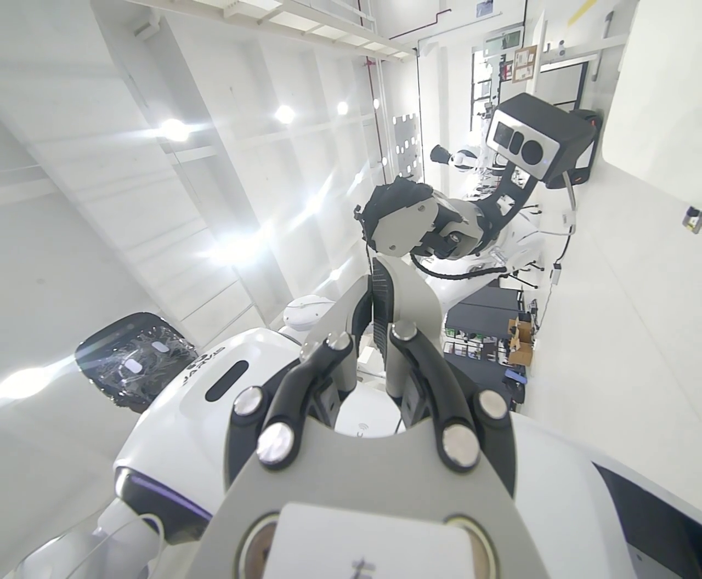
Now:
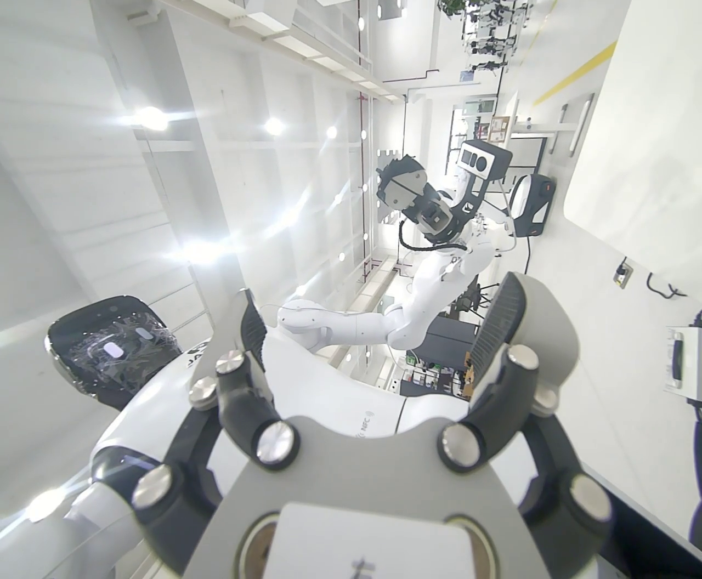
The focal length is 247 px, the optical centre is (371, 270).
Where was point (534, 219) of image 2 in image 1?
[577, 164]
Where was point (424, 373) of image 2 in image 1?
[466, 343]
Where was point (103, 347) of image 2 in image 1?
[124, 364]
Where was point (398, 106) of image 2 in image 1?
[409, 62]
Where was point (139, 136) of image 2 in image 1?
[166, 150]
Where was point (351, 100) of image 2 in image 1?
[358, 68]
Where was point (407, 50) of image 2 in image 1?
out of view
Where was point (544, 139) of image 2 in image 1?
[584, 64]
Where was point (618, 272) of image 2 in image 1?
[690, 214]
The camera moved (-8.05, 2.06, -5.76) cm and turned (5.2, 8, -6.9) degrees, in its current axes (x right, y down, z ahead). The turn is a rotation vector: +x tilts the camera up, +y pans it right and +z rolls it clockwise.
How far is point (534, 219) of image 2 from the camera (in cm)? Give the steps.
Match in image 1: (577, 164)
Lens distortion: small
Corrected for the turn = (577, 164) rotated by (-5.2, -8, 6.9) degrees = (528, 219)
Shift in x = 528 − 534 = -6 px, too small to triangulate
Depth ≈ 269.1 cm
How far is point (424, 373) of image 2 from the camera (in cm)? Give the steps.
Match in image 1: (466, 343)
Lens distortion: small
Corrected for the turn = (466, 343) rotated by (-5.2, -8, 6.9) degrees = (420, 373)
Shift in x = 420 − 424 = -4 px, too small to triangulate
Depth ≈ 521.4 cm
